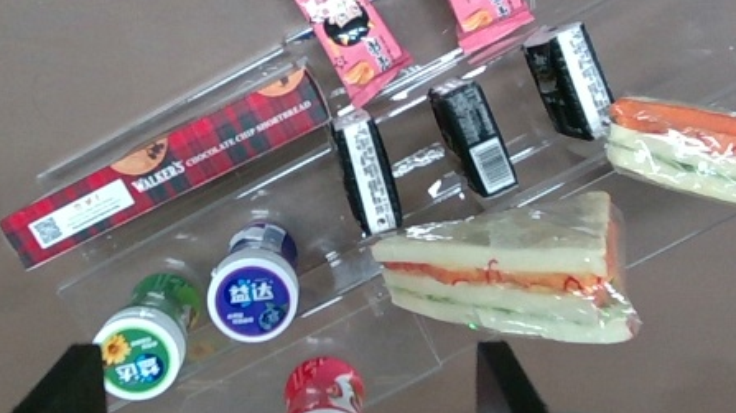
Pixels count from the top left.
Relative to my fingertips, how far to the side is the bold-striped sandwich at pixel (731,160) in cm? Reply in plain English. Close to 22.6 centimeters right.
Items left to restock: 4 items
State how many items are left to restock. There are 4 items left to restock.
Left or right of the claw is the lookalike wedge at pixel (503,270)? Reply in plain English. It's right for the lookalike wedge at pixel (503,270).
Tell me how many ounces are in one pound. 16 ounces
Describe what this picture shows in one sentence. Packaged snacks, including wrapped sandwiches, a plaid cookie box, small dark packets and round tubs, sit on and around clear plastic trays on a brownish-grey surface.
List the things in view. Plaid cookie box, pink packets, black packages, wrapped sandwiches, white-lidded tubs, red container, clear plastic trays, black gripper fingers
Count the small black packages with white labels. Three
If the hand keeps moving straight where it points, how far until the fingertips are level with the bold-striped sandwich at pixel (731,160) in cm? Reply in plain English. That'd be 19.5 centimeters.
